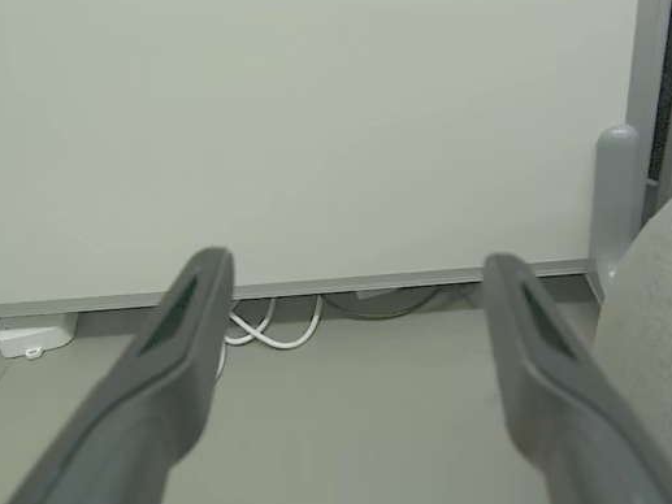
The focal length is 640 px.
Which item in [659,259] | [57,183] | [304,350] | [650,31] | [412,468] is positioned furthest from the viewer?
[304,350]

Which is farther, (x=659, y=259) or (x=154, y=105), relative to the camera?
(x=154, y=105)

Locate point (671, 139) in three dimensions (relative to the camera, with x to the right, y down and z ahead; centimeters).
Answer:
(33.6, -11.3, 61.7)

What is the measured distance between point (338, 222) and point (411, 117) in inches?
5.75

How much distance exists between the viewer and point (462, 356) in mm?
724

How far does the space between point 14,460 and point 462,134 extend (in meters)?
0.588

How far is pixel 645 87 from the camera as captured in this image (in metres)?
0.586

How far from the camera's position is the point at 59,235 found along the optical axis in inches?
28.89

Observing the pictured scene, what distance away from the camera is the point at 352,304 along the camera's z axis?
820 millimetres

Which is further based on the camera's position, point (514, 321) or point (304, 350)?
point (304, 350)

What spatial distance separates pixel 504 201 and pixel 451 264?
0.326 ft

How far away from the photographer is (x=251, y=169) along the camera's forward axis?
0.664 m

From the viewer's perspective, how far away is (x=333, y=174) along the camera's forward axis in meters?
0.661

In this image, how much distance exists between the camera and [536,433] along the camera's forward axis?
0.082 m

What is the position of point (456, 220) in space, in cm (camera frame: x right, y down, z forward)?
(13.1, -3.5, 68.6)

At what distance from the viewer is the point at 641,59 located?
569 mm

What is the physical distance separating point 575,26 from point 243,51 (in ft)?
0.996
